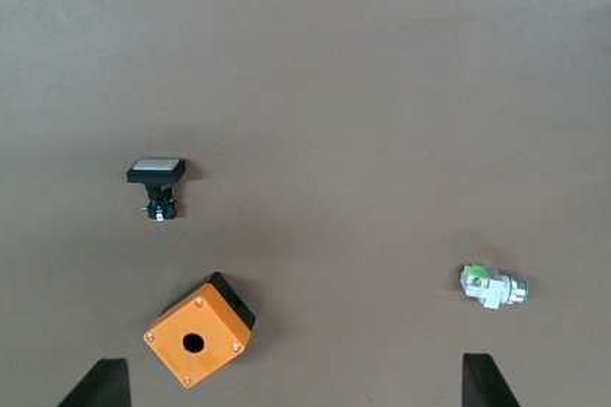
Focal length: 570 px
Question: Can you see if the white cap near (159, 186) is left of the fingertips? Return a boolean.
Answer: true

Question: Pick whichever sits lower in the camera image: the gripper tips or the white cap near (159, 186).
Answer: In the camera image, the gripper tips appear lower than the white cap near (159, 186).

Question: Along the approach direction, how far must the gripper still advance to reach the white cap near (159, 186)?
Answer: Close to 0.397 m.

